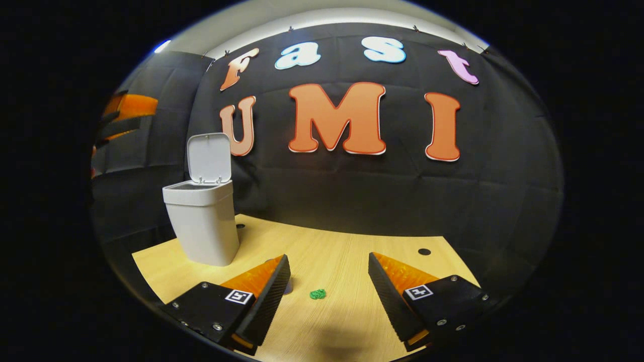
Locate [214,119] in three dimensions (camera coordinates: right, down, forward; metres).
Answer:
(-0.590, -0.413, 0.657)

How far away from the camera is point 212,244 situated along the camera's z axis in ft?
1.110

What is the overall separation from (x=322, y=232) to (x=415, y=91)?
0.720 metres

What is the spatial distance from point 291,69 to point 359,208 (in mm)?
717

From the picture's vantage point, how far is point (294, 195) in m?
0.643

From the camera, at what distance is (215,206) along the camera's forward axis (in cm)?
34.3

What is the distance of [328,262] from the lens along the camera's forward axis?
0.444 meters

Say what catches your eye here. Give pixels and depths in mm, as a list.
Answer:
- small green crumpled paper [317,294]: 299 mm
- wooden desk [352,242]: 562 mm
- white bin [204,227]: 325 mm

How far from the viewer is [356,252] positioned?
1.630 feet

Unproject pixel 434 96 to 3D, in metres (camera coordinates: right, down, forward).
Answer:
(0.402, -0.365, 0.378)

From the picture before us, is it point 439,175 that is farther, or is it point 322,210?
point 322,210

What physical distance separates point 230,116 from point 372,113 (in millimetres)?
648

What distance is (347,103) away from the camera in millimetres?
476

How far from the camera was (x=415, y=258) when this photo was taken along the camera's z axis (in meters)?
0.424

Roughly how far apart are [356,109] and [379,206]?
39.8 cm

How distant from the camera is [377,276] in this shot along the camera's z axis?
10.5 centimetres

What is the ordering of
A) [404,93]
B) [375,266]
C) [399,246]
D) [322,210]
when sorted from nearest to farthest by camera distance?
[375,266]
[404,93]
[399,246]
[322,210]

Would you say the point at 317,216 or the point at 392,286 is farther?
the point at 317,216
